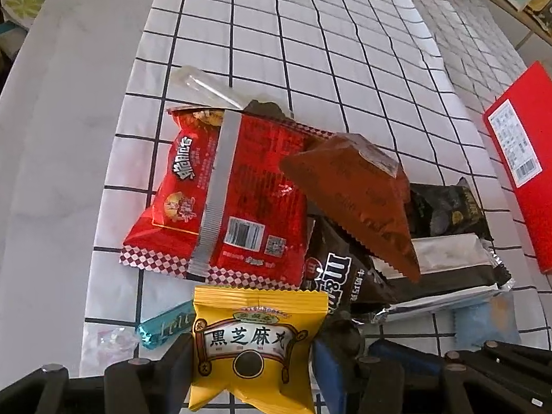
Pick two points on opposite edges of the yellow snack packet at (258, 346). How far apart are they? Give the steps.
True size ≈ 4.4 cm
Endpoints: (255, 406), (261, 290)
Size in the image = √((261 - 255)² + (406 - 290)²) = 116 px
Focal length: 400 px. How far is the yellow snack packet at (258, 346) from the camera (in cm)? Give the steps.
Depth = focal length × true size / size in the image = 400 × 4.4 / 116 = 15.2 cm
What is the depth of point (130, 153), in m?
0.22
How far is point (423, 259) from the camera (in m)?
0.23
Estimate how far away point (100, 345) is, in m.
0.17
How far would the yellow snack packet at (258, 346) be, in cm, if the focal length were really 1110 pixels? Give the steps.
Depth = focal length × true size / size in the image = 1110 × 4.4 / 116 = 42.1 cm
